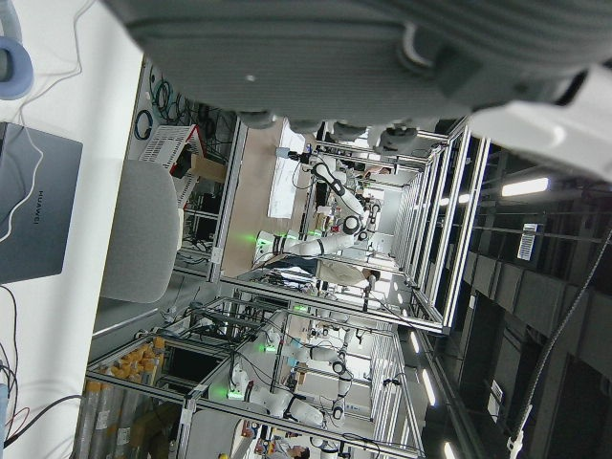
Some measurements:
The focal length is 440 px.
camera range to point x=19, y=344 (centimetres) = 94
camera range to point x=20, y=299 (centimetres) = 93
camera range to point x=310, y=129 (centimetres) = 19
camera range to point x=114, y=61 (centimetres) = 100
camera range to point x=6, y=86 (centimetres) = 79
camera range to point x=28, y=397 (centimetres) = 97
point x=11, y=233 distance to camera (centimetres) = 88
